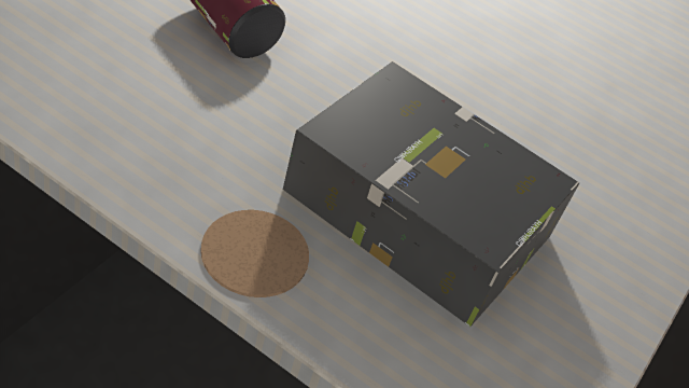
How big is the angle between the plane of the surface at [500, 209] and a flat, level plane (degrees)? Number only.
0
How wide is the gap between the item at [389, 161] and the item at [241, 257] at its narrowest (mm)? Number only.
31
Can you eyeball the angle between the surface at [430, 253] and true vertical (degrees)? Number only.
0
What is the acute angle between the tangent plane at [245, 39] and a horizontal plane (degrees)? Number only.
90
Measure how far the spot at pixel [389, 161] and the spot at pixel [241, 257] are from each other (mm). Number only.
166
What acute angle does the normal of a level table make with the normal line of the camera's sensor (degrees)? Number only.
44
